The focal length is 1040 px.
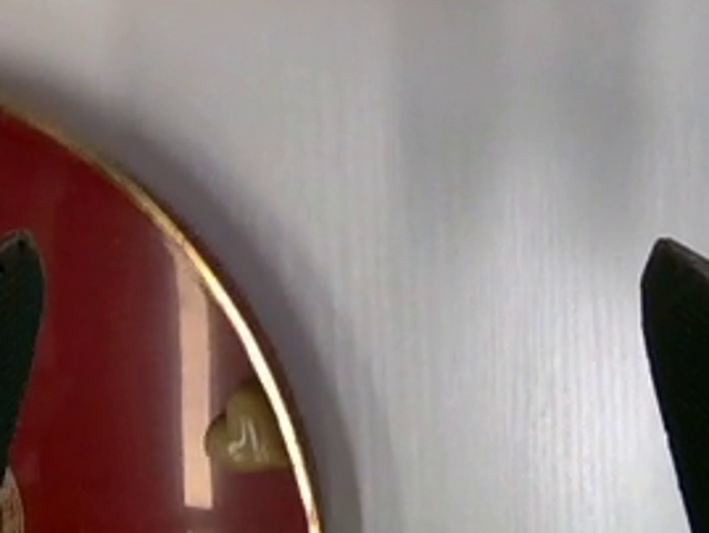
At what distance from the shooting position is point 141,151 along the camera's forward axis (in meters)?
0.32

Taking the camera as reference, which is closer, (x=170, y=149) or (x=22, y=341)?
(x=22, y=341)

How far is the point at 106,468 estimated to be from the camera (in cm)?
34.2

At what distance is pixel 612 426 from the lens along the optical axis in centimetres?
29.1

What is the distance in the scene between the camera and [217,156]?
0.31 m

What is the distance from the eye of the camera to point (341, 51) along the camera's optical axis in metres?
0.29

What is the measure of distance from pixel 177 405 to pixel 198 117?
90mm

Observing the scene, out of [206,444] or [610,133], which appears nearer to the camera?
[610,133]

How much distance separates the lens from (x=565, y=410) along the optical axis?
29.4cm

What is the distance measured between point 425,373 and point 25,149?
0.479 ft

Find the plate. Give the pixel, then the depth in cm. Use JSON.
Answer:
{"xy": [88, 302], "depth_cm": 33.3}

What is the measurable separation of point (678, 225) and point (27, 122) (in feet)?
0.61

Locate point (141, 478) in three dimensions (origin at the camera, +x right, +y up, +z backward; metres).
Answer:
(-0.068, -0.066, -0.338)

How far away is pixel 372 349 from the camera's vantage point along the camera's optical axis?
1.013ft

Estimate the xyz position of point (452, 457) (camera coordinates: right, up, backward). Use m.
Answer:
(0.028, -0.054, -0.307)

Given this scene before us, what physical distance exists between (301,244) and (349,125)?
0.04m

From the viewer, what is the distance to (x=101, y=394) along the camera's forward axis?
13.28 inches
